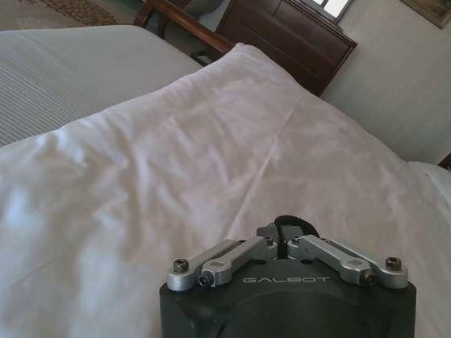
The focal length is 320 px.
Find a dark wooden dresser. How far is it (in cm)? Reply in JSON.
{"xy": [264, 18], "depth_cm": 272.1}
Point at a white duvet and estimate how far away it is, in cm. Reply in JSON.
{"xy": [190, 164], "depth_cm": 53.3}
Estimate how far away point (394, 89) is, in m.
3.174
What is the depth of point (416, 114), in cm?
322.6
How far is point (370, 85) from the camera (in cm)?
320.3
